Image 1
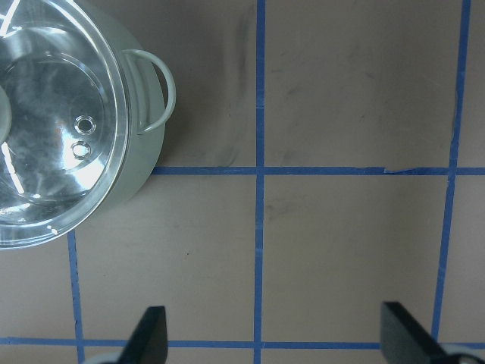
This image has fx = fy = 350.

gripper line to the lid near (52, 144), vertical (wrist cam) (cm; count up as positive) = +7.7
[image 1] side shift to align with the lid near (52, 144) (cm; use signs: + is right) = -20.3
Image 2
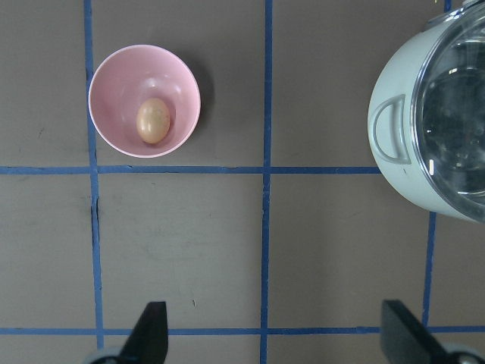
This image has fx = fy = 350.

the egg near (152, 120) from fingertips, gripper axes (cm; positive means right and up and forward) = -12.9, +10.6, +29.5
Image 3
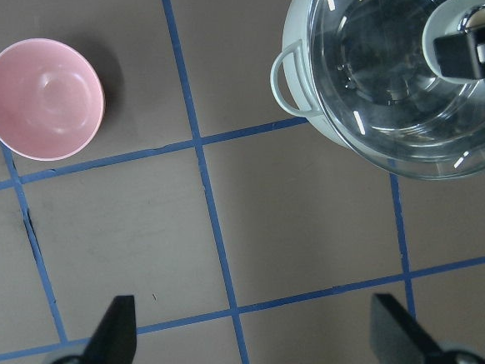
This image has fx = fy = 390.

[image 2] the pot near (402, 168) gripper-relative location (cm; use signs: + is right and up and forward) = +15.6, +5.1, +22.0
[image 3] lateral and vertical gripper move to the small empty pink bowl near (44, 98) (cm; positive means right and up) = -22.9, +10.6
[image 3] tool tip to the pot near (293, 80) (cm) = 29.3
